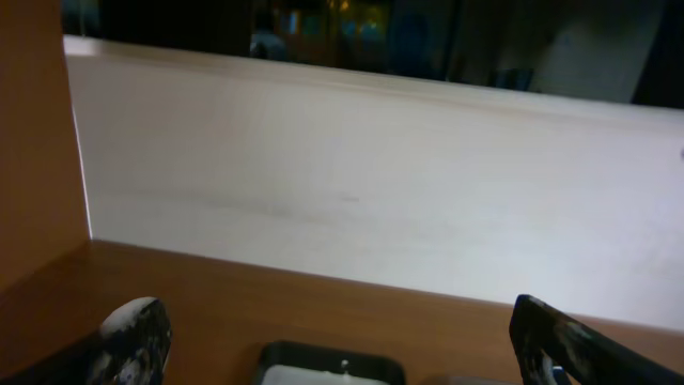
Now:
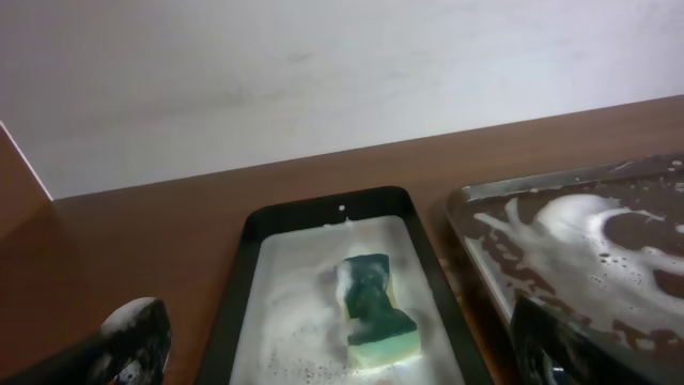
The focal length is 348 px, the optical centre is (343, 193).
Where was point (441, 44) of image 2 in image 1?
[468, 225]
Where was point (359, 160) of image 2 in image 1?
[369, 299]
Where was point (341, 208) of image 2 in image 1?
[344, 362]
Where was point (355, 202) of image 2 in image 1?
[358, 361]
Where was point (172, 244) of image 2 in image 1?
[187, 338]
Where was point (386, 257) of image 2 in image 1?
out of view
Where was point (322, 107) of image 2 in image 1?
[351, 241]
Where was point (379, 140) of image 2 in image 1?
[391, 282]
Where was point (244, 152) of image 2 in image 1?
[271, 254]
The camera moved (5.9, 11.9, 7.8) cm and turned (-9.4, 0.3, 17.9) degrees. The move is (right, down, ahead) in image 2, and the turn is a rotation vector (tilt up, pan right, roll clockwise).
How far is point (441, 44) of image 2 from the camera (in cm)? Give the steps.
Match in image 1: (468, 225)
Lens distortion: small
Without the rotation = (468, 225) rotated by (9.4, -0.3, -17.9) degrees = (462, 129)
Parallax in y = 129 - 44 = 85 px
Pixels from centre = 129 - 193 = -64 px
Depth = (focal length * move down - pixels from centre * move ahead) / parallax = (348 * 11.9 - (-64) * 7.8) / 85 = (4141.2 - (-499.2)) / 85 = 4640.4 / 85 = 54.6 cm
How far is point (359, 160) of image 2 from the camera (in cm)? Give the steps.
Match in image 1: (369, 299)
Lens distortion: small
Without the rotation = (369, 299) rotated by (9.4, -0.3, -17.9) degrees = (388, 228)
Parallax in y = 228 - 160 = 68 px
Pixels from centre = 228 - 193 = 35 px
Depth = (focal length * move down - pixels from centre * move ahead) / parallax = (348 * 11.9 - 35 * 7.8) / 68 = (4141.2 - 273) / 68 = 3868.2 / 68 = 56.9 cm
